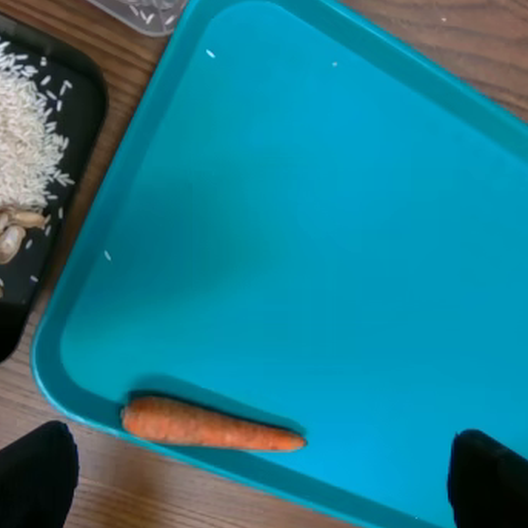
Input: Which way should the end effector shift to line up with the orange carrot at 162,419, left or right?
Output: Hmm, left.
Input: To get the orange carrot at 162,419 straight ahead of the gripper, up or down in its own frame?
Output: It's down in the gripper's frame.
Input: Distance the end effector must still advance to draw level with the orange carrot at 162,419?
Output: About 177 mm, forward only.
